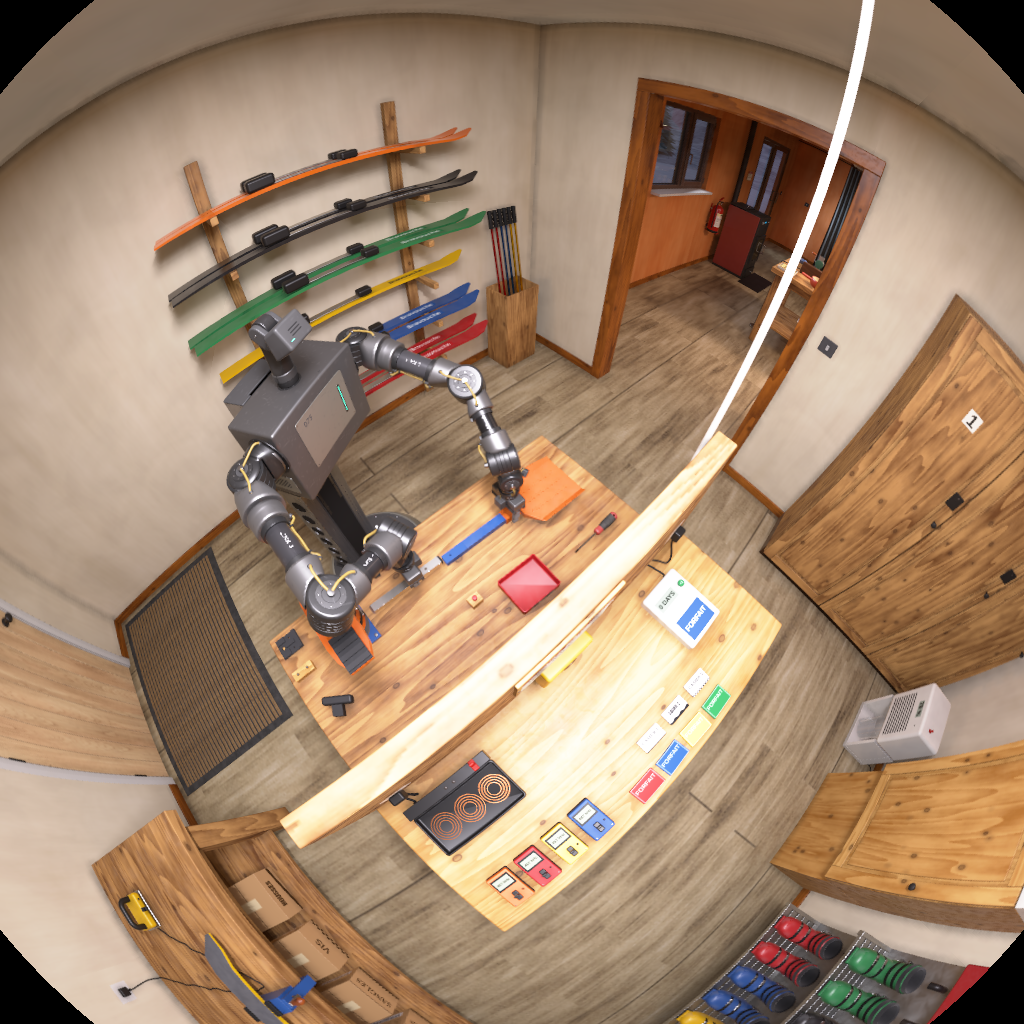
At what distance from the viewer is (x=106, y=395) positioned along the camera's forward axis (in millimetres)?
1078

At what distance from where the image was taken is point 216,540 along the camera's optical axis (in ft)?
6.831

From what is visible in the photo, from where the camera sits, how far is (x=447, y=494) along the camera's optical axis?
89.57 inches

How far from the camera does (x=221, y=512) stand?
6.694 feet

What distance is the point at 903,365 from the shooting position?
1085 mm

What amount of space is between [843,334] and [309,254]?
2.563 m

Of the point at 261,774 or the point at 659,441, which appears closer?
the point at 261,774

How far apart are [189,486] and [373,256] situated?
63.16 inches

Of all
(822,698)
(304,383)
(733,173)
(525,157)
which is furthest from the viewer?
(733,173)

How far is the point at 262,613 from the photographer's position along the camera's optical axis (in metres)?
1.865

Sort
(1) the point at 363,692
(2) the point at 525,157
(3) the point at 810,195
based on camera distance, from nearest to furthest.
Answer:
(1) the point at 363,692 < (2) the point at 525,157 < (3) the point at 810,195

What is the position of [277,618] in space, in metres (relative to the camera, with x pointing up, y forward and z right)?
(-0.579, 1.857, -1.276)

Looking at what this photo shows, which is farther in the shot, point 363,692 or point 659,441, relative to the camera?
point 659,441

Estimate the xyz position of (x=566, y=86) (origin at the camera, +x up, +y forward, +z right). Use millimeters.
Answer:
(2375, 1290, 304)

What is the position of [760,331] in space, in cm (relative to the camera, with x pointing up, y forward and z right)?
(32.9, 57.6, 45.3)

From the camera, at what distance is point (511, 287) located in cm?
254.9

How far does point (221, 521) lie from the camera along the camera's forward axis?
207.7 centimetres

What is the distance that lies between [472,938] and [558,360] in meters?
3.679

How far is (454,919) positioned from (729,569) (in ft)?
7.667

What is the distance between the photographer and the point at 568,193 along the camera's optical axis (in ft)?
6.182

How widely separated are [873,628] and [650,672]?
1745mm

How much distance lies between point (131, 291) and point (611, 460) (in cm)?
272.7
